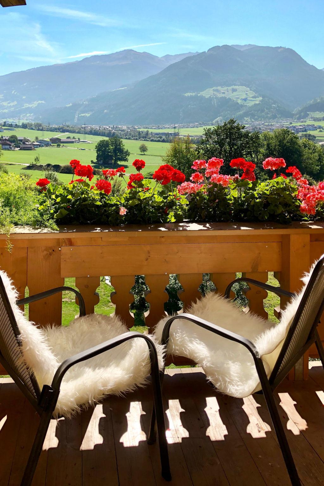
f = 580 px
The white sheepskin throw at [224, 350] — how wide is it in reality in centimeters? A rough figure will do.
=> 60 cm
is the chair armrest at [99, 351] thinner than 1.5 cm across
Answer yes or no.
=> No
which one is more distant the chair armrest at [99, 351] or the white sheepskin throw at [224, 350]
=> The white sheepskin throw
Is it the chair leg at [160, 425] or the wooden railing post at [294, 282] that's farther from the camera?
=> The wooden railing post
Pick the larger object: the wooden railing post at [294, 282] or the wooden plank at [169, 258].
=> The wooden plank
Quick one: depth of the wooden plank at [169, 258] in centimeters? A rough figure will do.
=> 331 cm
